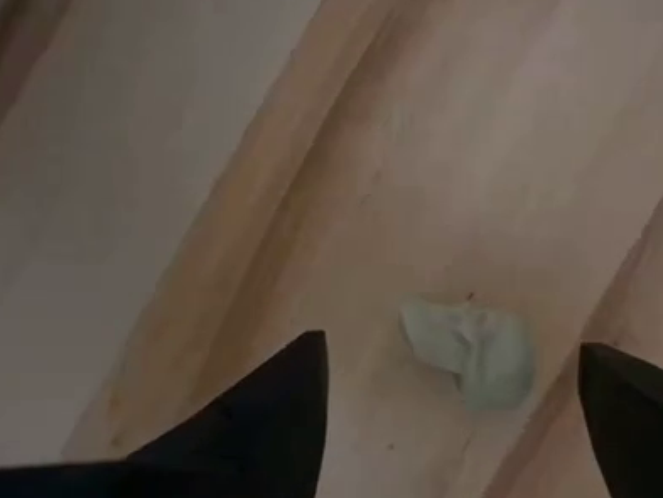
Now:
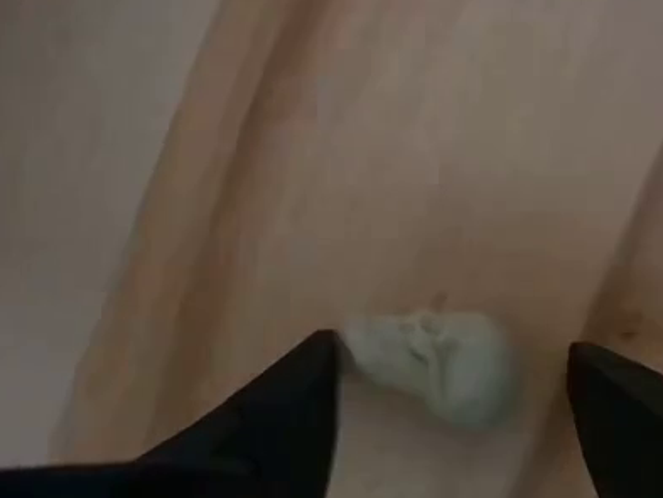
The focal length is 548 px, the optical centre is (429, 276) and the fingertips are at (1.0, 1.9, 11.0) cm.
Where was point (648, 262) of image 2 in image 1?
[641, 284]
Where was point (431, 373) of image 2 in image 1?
[472, 356]
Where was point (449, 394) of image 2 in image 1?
[485, 374]
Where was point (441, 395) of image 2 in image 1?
[478, 375]
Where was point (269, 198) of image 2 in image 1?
[337, 189]
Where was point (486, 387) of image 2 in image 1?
[514, 371]
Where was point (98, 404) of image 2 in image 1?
[140, 378]
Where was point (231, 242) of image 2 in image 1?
[298, 225]
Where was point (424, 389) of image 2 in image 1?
[462, 369]
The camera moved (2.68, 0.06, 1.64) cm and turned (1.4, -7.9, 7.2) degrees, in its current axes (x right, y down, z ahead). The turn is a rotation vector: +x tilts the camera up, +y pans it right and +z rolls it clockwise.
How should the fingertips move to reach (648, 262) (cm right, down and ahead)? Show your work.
In image 1: (641, 284)
Lens distortion: small
With the camera's turn undone = (641, 284) rotated by (-1.4, 7.9, -7.2) degrees = (733, 265)
Parallax in x = 733 − 648 = 85 px
Pixels from centre = 733 − 429 = 304 px
Depth = (focal length × move right − pixels from centre × move ahead) ÷ parallax = (548 × 2.68 − 304 × 1.64) ÷ 85 = (1468.64 − 498.56) ÷ 85 = 970.08 ÷ 85 = 11.4 cm
Right of the camera = (x − centre x) × depth ÷ focal length = (648 − 429) × 11.4 ÷ 548 = 4.6 cm
Down from the camera = (y − centre y) × depth ÷ focal length = (262 − 276) × 11.4 ÷ 548 = -0.3 cm
From the fingertips = (right, down, depth) − fingertips = (4.6, -0.3, 11.4) − (1.0, 1.9, 11.0) = (3.6, -2.2, 0.4) cm
Between the fingers? no
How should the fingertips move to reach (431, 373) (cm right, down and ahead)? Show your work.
In image 1: (472, 356)
Lens distortion: small
With the camera's turn undone = (472, 356) rotated by (-1.4, 7.9, -7.2) degrees = (560, 361)
Parallax in x = 560 − 431 = 129 px
Pixels from centre = 560 − 429 = 131 px
Depth = (focal length × move right − pixels from centre × move ahead) ÷ parallax = (548 × 2.68 − 131 × 1.64) ÷ 129 = (1468.64 − 214.84) ÷ 129 = 1253.8 ÷ 129 = 9.7 cm
Right of the camera = (x − centre x) × depth ÷ focal length = (431 − 429) × 9.7 ÷ 548 = 0.0 cm
Down from the camera = (y − centre y) × depth ÷ focal length = (373 − 276) × 9.7 ÷ 548 = 1.7 cm
From the fingertips = (right, down, depth) − fingertips = (0.0, 1.7, 9.7) − (1.0, 1.9, 11.0) = (-1.0, -0.2, -1.3) cm
Between the fingers? yes
